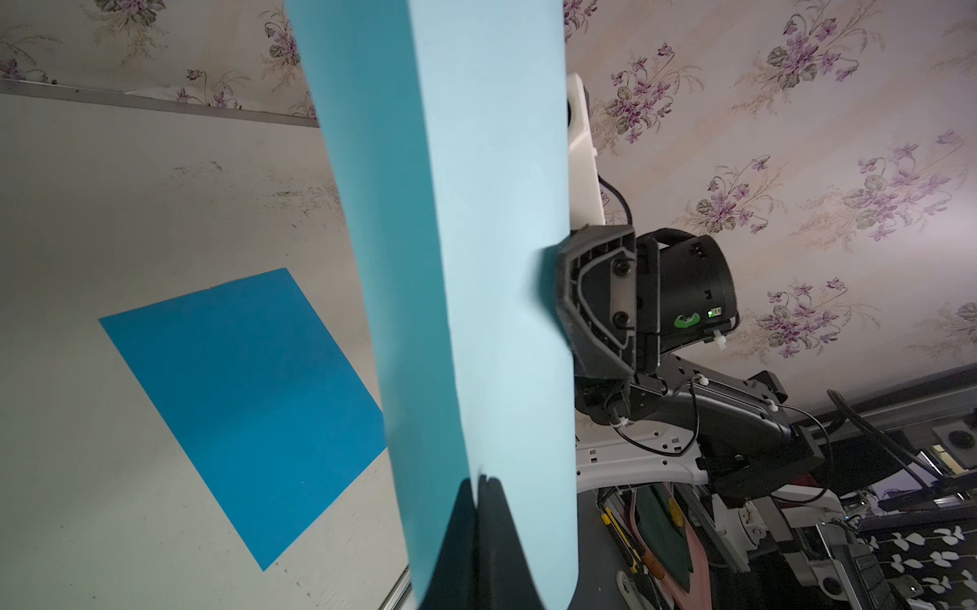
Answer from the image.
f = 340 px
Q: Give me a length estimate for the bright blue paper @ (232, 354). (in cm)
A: Around 30 cm
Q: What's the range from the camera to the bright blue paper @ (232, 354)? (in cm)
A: Around 42 cm
